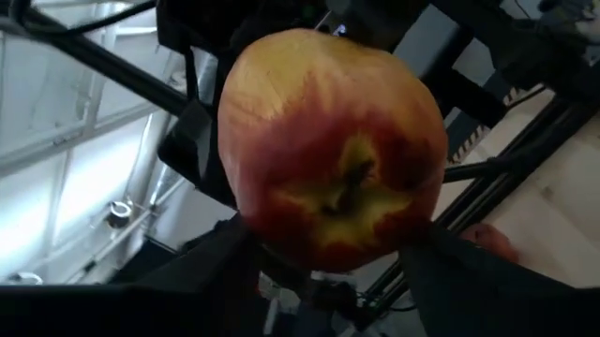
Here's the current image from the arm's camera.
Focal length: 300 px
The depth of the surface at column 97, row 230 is 4.0 m.
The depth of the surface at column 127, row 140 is 3.9 m.
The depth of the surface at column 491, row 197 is 0.6 m.
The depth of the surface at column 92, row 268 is 4.0 m.
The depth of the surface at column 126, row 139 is 3.9 m.
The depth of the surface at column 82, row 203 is 3.5 m.
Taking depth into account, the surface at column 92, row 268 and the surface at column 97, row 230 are 0.5 m apart.
